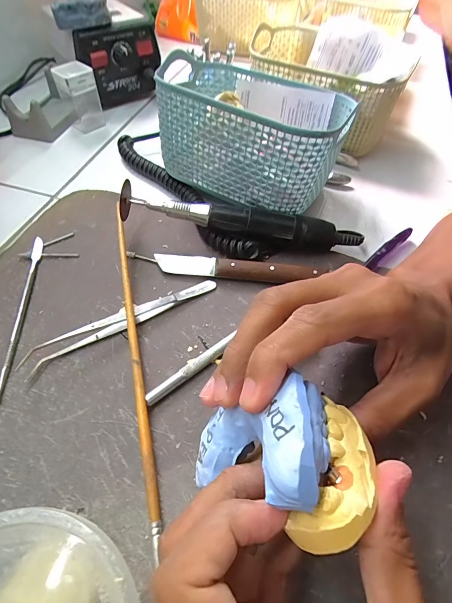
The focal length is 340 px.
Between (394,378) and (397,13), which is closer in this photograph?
(394,378)

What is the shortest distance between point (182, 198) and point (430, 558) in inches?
12.48

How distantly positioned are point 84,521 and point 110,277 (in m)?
0.18

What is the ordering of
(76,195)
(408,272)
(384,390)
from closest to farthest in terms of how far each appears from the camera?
(384,390), (408,272), (76,195)

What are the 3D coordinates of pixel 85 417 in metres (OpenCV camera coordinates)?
(-0.088, 0.072, 0.211)

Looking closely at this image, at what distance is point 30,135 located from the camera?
1.275 feet

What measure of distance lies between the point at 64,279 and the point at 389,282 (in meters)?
0.24

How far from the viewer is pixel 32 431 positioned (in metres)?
0.20

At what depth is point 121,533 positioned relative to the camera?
0.581 ft

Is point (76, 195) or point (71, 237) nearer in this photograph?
point (71, 237)

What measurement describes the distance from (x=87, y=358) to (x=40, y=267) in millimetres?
98

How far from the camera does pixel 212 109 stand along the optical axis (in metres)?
0.26

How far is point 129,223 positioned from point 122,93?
0.24 metres

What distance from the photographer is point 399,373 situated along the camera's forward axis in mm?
167

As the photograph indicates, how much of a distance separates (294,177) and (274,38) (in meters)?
0.25

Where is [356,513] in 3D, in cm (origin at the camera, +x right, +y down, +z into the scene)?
(4.2, 6.9, 10.9)

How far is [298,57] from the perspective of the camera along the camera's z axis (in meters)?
0.42

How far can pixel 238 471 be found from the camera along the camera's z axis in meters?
0.14

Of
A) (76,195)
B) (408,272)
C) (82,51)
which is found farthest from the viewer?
(82,51)

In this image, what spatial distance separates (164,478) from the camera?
0.632 ft

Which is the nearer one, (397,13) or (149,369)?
(149,369)

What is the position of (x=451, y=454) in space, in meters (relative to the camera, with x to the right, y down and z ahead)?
(0.136, 0.092, 0.204)

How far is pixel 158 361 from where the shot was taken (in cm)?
23.5
